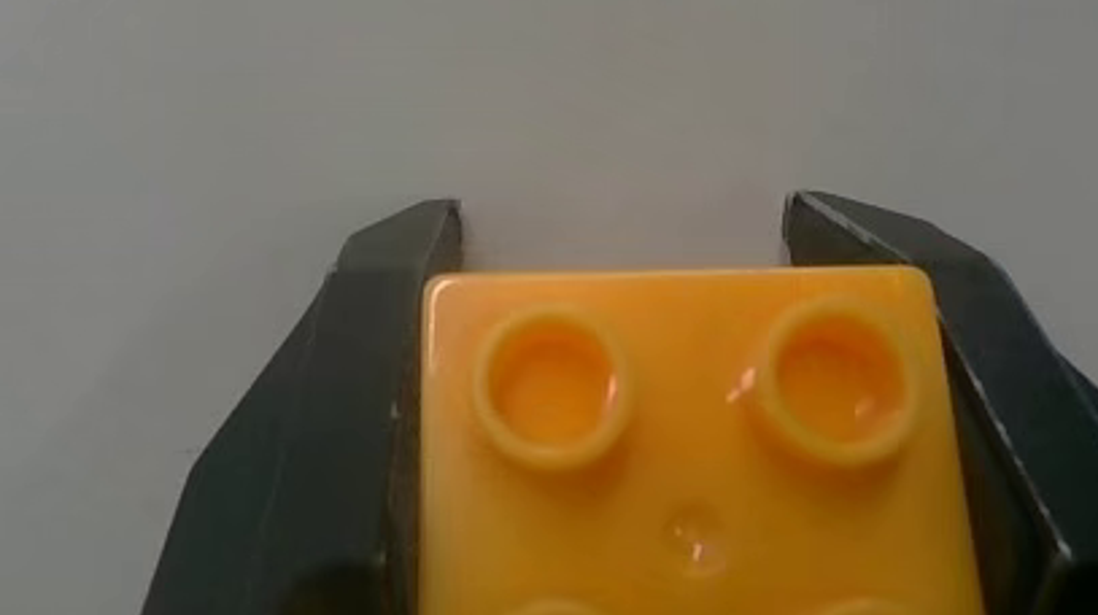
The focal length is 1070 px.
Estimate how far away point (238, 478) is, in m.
0.063
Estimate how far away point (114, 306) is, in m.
0.101
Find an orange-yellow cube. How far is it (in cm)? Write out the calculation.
Location: (700, 570)
Endpoints: (422, 532), (967, 532)
Size in pixels = 967 - 422 = 545 px
Real size: about 3.3 cm
Depth = focal length * real size / size in pixels = 1070 * 3.3 / 545 = 6.5 cm
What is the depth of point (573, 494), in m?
0.066
